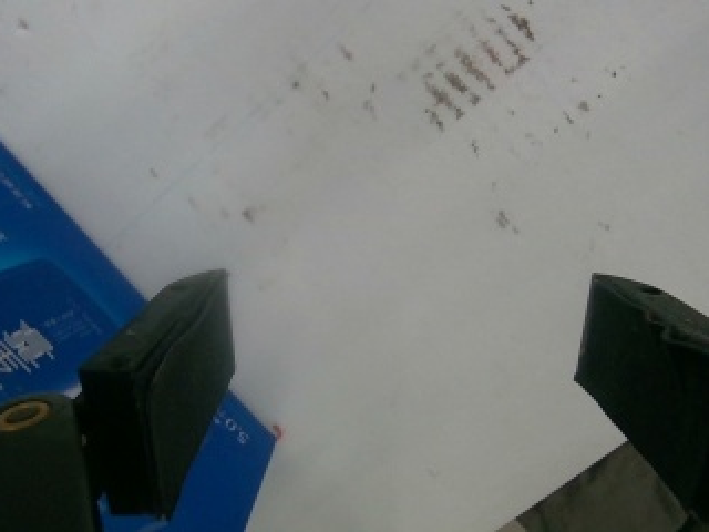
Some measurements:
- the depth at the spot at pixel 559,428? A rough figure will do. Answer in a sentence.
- In this image, the depth of the spot at pixel 559,428 is roughly 30 centimetres.
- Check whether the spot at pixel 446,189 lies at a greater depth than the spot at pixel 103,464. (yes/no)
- Yes.
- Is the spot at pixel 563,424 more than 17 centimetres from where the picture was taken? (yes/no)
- Yes.
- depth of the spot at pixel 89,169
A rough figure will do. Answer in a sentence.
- Relative to the camera, the spot at pixel 89,169 sits at a depth of 27 centimetres.
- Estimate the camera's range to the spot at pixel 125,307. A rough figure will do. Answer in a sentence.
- The image puts the spot at pixel 125,307 at a depth of 26 centimetres.
